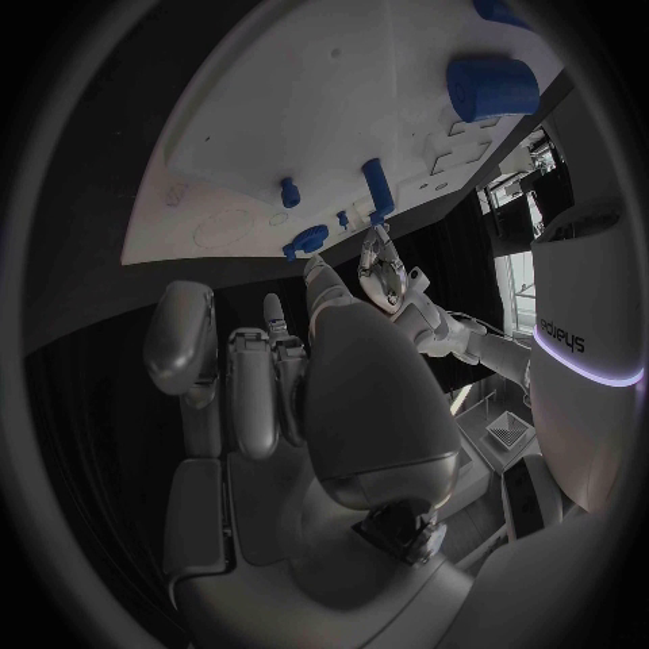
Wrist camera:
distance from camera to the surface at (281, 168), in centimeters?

10 cm

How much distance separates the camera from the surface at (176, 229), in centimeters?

11 cm

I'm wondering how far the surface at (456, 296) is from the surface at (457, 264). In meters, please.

0.21 m

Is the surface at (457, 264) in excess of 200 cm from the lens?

nope

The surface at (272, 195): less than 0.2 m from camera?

yep

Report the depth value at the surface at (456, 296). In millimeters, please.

1198 mm

